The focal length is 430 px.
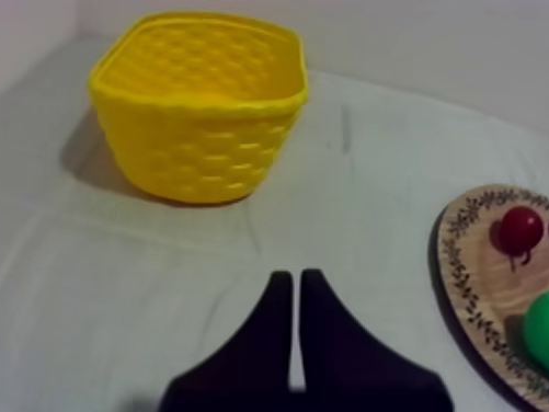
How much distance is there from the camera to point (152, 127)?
32.0 cm

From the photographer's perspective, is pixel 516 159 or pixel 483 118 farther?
pixel 483 118

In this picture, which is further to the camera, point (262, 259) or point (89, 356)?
point (262, 259)

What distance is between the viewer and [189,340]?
0.291 m

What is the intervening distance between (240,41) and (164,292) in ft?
1.040

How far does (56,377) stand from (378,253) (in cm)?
29.4

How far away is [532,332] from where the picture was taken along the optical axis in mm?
301

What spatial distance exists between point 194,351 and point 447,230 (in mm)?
277

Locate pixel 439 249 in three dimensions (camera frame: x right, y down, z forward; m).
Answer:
(0.160, 0.042, 0.387)

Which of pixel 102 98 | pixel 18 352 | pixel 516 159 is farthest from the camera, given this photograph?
pixel 516 159

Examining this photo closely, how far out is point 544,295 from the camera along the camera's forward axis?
31.1 centimetres

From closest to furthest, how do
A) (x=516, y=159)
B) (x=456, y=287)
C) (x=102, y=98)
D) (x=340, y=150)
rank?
(x=102, y=98) < (x=456, y=287) < (x=340, y=150) < (x=516, y=159)

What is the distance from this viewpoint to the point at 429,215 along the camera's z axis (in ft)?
1.448

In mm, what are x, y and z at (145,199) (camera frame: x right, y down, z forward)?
(-123, -6, 390)

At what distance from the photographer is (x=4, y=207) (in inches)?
13.70

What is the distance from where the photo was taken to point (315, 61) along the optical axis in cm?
65.3

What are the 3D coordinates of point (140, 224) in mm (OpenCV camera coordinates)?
(-120, 16, 366)

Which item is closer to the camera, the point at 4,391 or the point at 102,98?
the point at 4,391

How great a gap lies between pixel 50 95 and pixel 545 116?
2.652ft

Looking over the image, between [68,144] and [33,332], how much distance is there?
24.0 cm

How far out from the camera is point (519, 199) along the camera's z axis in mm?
477

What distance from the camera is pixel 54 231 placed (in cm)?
34.0

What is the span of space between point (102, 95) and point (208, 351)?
0.695 ft
